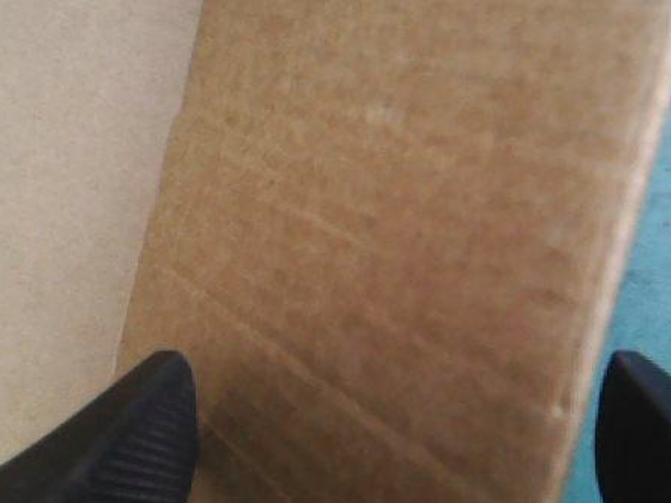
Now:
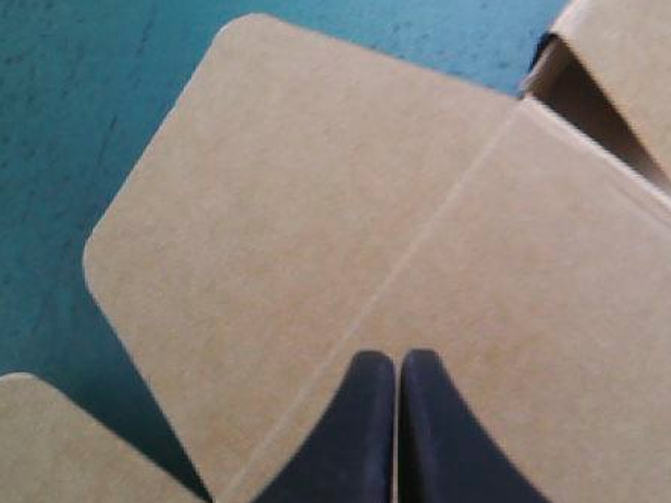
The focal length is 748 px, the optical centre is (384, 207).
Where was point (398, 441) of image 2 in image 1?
on the gripper
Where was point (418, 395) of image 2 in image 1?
on the gripper
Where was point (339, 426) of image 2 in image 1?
on the gripper
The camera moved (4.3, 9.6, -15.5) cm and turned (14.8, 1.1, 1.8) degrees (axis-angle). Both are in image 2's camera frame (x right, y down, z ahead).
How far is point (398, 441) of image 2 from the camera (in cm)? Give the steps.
Match in image 1: it moves with the camera, so can't triangulate
Depth by eye ~ 10.4 cm
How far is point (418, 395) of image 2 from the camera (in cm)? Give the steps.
Match in image 1: it moves with the camera, so can't triangulate
Depth by eye ~ 10.1 cm
